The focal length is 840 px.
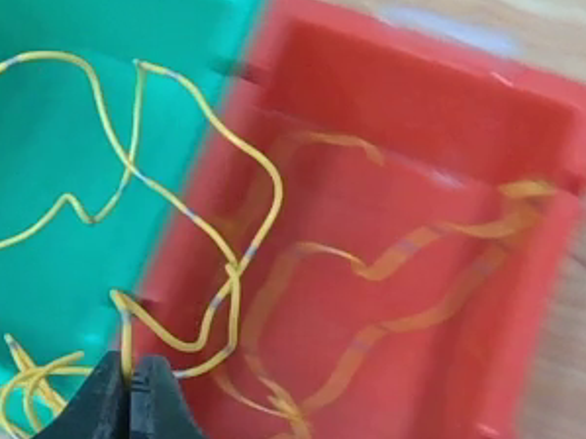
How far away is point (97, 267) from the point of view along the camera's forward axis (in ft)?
1.15

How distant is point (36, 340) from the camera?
1.111 ft

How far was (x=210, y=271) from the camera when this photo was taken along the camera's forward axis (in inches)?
12.28

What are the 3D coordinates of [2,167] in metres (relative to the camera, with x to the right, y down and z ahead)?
(-0.129, -0.023, 0.363)

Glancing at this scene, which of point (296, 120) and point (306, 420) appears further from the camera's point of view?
point (296, 120)

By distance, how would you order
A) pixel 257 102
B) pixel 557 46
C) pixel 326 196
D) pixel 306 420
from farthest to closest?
pixel 557 46, pixel 326 196, pixel 306 420, pixel 257 102

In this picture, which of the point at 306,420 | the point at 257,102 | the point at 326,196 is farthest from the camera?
the point at 326,196

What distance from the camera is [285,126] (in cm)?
36.3

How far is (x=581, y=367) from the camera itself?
33.9 centimetres

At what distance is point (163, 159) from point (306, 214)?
6.6 cm

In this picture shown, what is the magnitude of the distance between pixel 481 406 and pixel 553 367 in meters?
0.09

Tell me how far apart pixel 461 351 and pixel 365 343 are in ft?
0.13

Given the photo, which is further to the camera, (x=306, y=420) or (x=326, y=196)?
(x=326, y=196)

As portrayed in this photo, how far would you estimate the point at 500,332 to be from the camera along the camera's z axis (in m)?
0.27

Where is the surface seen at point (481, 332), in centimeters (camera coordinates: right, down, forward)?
(6.2, 3.8, 29.5)

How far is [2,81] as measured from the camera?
360 mm

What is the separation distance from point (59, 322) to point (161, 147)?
0.09 m

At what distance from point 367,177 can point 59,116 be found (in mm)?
138

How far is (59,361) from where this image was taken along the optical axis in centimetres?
32.2

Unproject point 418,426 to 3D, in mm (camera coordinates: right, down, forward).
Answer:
(46, 79, 326)

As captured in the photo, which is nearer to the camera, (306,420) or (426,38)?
(426,38)

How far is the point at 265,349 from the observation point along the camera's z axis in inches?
13.28

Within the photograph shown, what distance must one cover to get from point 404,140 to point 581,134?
0.262 feet
